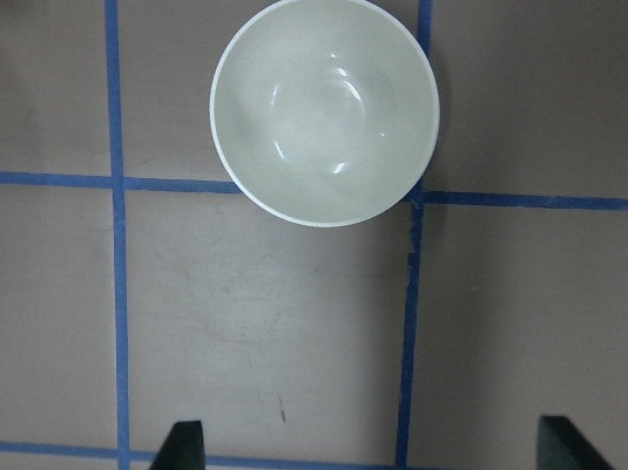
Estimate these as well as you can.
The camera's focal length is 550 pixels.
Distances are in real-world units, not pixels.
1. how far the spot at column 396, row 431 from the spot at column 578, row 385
161 mm
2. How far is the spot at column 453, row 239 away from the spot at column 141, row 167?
259 mm
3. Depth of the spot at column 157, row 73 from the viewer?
430 mm
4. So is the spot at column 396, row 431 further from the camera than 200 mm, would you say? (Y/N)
Y
